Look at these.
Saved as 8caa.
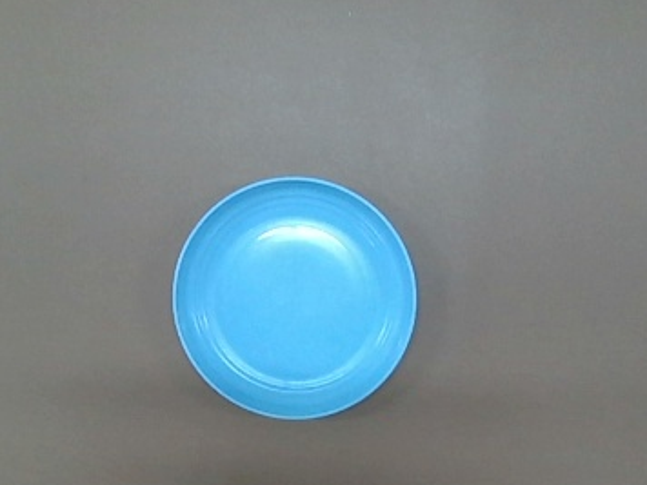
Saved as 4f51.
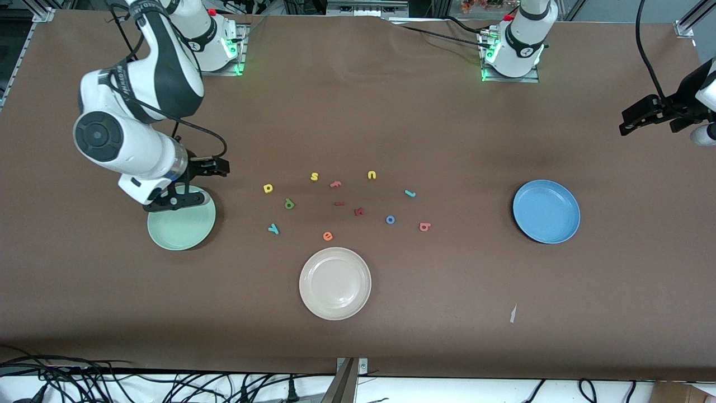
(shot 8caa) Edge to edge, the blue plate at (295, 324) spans 0.200 metres.
